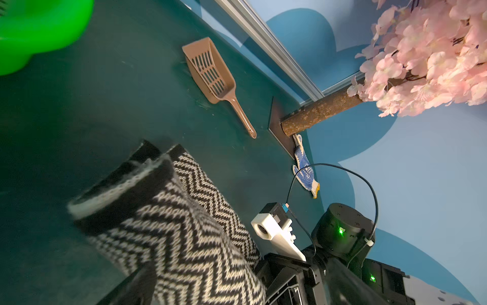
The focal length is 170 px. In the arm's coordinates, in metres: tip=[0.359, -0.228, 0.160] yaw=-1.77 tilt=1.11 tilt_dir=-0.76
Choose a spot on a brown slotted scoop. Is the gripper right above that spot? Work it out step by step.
Brown slotted scoop: at (210, 72)
Spot straight below the gripper: (198, 251)
Offset right in the image ≈ 0.052 m
Offset up in the image ≈ 0.263 m
Image right, in the arm's axes = (cos(yaw), sin(yaw)) = (cos(-1.77), sin(-1.77)) = (-0.198, -0.980)
Image up, in the arm's axes = (-sin(yaw), cos(yaw)) = (0.980, -0.198)
Move = offset right × image right + offset up × image up = 0.052 × (-0.198, -0.980) + 0.263 × (0.980, -0.198) = (0.247, -0.103) m
Goal = tip + move = (0.359, -0.228) + (0.247, -0.103) = (0.606, -0.331) m
Length of the move = √(0.247² + (-0.103)²) = 0.268 m
Lined up (within 0.02 m)? 0.268 ≥ 0.02, so no
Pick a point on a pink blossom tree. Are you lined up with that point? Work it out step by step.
Pink blossom tree: at (427, 49)
Spot straight below the gripper: (198, 251)
Offset right in the image ≈ 0.267 m
Offset up in the image ≈ 0.267 m
Image right, in the arm's axes = (cos(yaw), sin(yaw)) = (cos(-1.77), sin(-1.77)) = (-0.198, -0.980)
Image up, in the arm's axes = (-sin(yaw), cos(yaw)) = (0.980, -0.198)
Move = offset right × image right + offset up × image up = 0.267 × (-0.198, -0.980) + 0.267 × (0.980, -0.198) = (0.209, -0.315) m
Goal = tip + move = (0.359, -0.228) + (0.209, -0.315) = (0.568, -0.543) m
Length of the move = √(0.209² + (-0.315)²) = 0.378 m
Lined up (within 0.02 m)? 0.378 ≥ 0.02, so no
